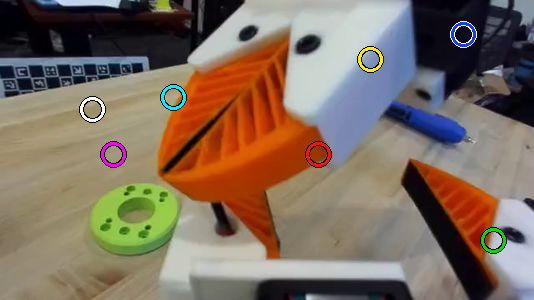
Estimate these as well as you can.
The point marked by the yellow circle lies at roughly 9.3 cm from the camera.
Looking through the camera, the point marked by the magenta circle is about 42.5 cm away.
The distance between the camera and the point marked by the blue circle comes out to 10.2 cm.
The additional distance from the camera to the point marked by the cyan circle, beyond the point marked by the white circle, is 7.6 cm.
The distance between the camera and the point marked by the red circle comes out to 10.0 cm.
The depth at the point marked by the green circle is 9.2 cm.
